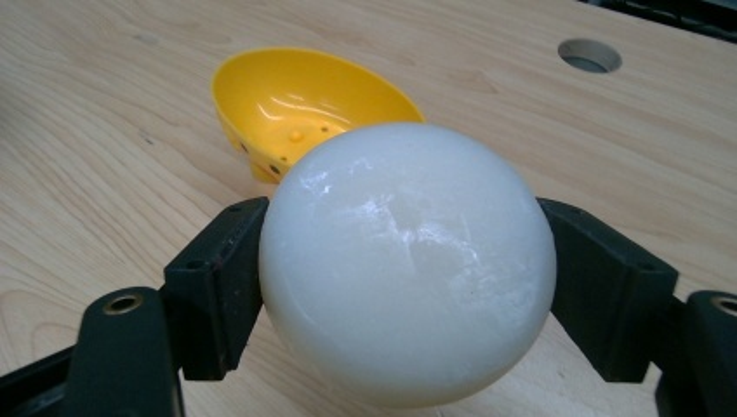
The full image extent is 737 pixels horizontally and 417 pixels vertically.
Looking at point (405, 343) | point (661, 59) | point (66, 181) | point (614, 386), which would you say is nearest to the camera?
point (405, 343)

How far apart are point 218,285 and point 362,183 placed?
34 millimetres

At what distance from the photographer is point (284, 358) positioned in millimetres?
169

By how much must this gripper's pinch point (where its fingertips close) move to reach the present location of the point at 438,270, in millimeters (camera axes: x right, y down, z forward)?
(5, 5, -41)

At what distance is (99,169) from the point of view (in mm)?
234

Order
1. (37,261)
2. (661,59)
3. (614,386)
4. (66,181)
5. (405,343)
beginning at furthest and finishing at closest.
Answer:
(661,59) → (66,181) → (37,261) → (614,386) → (405,343)

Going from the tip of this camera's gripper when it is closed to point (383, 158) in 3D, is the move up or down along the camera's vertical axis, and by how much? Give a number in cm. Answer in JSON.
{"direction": "up", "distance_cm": 1.7}

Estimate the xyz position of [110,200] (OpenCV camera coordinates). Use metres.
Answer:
(-0.151, -0.004, 0.220)

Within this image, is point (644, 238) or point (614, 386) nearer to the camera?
point (614, 386)

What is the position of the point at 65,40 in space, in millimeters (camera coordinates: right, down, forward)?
(-257, -142, 318)

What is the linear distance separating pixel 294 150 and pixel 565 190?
6.35 inches

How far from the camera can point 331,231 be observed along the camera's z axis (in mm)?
75

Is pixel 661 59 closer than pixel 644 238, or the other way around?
pixel 644 238

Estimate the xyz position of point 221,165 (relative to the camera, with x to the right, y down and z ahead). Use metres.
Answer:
(-0.091, -0.026, 0.236)

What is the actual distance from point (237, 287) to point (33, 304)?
0.177 m

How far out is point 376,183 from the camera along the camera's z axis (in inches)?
3.07

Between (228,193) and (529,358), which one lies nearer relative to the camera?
(529,358)

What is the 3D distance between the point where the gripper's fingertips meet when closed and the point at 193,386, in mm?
120

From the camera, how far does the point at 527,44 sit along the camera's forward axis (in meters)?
0.316

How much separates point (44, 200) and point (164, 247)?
0.284ft

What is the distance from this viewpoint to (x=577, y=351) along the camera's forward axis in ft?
0.562

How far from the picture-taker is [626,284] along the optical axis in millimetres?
68

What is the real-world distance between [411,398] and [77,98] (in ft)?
1.058

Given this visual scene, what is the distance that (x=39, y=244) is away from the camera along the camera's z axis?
7.98 inches

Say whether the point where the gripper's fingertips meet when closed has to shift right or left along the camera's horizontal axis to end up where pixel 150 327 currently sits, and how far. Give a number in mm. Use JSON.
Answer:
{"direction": "left", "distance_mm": 43}

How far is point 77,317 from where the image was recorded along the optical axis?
0.179 meters

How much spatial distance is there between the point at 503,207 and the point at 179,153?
0.734 ft
